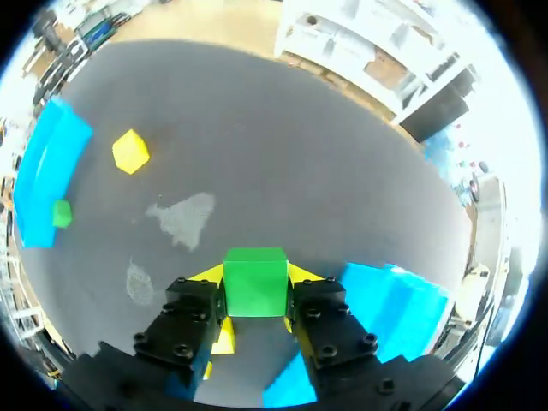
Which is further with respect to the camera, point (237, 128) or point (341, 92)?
point (341, 92)

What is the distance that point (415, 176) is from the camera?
0.196 m

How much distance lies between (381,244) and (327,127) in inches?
6.06

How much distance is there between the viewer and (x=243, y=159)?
0.590 feet

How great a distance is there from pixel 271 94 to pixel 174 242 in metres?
0.201

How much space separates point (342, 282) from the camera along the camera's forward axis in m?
0.161

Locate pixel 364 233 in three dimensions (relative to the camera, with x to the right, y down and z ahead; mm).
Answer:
(113, 38, 177)

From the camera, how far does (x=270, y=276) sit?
0.089 meters

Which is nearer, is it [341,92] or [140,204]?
[140,204]

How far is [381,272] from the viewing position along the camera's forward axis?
115 millimetres

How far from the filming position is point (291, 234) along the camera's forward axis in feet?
0.562

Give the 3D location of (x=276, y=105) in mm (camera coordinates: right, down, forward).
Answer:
(15, -111, 194)

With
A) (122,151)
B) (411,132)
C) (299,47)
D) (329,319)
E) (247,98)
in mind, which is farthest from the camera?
(411,132)

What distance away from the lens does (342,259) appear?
17.0cm

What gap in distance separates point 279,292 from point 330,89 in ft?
0.818

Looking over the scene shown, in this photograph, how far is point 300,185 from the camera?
0.180m

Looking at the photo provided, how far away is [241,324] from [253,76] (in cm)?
29.4

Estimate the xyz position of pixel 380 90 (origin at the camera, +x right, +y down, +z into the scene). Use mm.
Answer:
(857, -798, 931)

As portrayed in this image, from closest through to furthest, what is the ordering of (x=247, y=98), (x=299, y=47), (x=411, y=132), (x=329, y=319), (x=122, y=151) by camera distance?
(x=329, y=319) → (x=122, y=151) → (x=247, y=98) → (x=299, y=47) → (x=411, y=132)

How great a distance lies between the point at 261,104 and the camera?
19.2cm

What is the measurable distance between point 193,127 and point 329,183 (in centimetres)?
16.1

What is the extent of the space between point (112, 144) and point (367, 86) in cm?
143.2

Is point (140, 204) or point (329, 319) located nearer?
point (329, 319)
